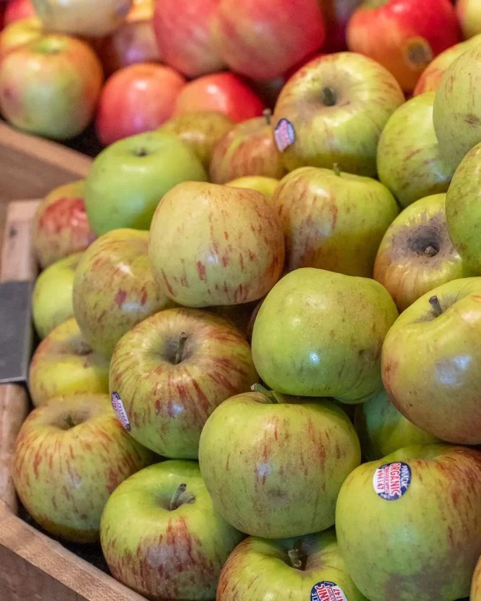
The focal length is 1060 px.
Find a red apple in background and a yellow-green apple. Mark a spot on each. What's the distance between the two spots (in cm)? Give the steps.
Red apple in background: at (220, 97), depth ≈ 84.2 cm
Yellow-green apple: at (277, 461), depth ≈ 48.7 cm
Gap across the image ≈ 23.8 cm
Depth gap = 84.2 − 48.7 = 35.5 cm
Total distance = √(gap across the image² + depth gap²) = √(23.8² + 35.5²) = 42.7 cm
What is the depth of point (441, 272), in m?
0.53
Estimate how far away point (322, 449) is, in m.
0.49
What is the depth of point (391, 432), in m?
0.52
